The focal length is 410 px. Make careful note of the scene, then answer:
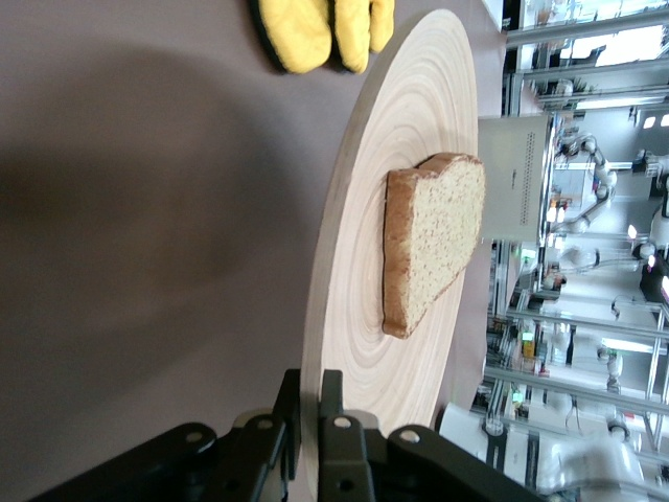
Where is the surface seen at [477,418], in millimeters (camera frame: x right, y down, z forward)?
(318, 373, 920)

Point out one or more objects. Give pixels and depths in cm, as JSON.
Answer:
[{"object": "toast", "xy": [435, 235], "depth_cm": 28.0}, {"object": "plate", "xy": [409, 116], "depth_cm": 23.2}]

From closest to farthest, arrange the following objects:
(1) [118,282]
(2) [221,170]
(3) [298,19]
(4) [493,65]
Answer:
(1) [118,282] → (2) [221,170] → (3) [298,19] → (4) [493,65]

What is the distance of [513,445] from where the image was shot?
85.0 cm

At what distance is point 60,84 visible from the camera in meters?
0.178

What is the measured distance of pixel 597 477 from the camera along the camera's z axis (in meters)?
0.743

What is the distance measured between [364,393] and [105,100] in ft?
0.696

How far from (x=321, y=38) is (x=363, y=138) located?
0.233 m

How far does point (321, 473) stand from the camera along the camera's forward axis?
91 millimetres

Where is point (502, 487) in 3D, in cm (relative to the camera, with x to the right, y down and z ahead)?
(3.7, 5.3, 9.1)

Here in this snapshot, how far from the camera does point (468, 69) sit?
10.77 inches

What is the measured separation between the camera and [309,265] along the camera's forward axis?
37.3 centimetres

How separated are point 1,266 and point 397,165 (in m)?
0.203

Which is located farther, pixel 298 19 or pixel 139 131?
pixel 298 19

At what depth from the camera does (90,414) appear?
0.202 meters

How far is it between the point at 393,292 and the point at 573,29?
1296mm

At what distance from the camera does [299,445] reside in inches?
5.56

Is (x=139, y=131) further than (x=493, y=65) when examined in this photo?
No
